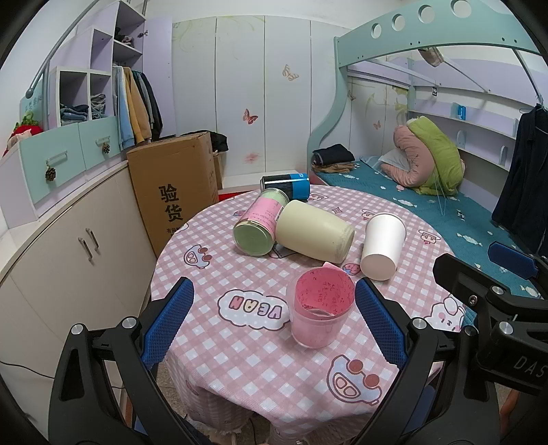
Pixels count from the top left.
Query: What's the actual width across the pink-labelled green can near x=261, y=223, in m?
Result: roughly 0.055 m
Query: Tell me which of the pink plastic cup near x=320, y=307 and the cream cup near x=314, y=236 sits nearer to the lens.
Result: the pink plastic cup
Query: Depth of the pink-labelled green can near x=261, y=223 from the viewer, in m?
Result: roughly 0.309 m
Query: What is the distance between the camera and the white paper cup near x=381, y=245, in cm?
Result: roughly 25.8 cm
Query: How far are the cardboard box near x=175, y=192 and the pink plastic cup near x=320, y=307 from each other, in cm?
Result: roughly 101.9 cm
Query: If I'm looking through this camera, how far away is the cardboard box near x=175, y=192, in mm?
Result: roughly 1026 mm
